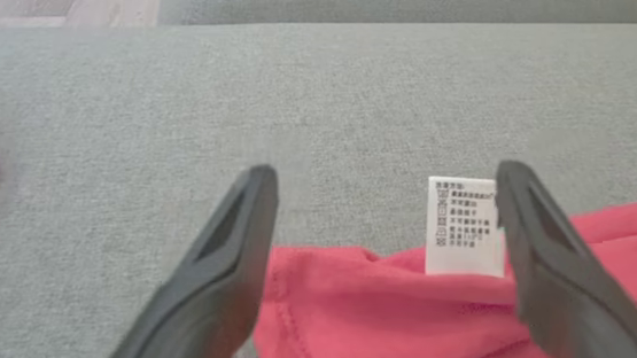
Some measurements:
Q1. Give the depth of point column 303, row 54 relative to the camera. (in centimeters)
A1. 36.6 centimeters

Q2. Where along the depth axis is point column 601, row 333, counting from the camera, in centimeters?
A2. 6.8 centimeters

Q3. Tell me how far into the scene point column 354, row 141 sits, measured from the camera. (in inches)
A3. 11.2 inches

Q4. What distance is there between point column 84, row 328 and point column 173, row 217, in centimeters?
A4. 5.6 centimeters

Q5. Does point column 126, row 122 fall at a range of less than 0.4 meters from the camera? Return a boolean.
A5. True

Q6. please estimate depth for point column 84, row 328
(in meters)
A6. 0.209 meters

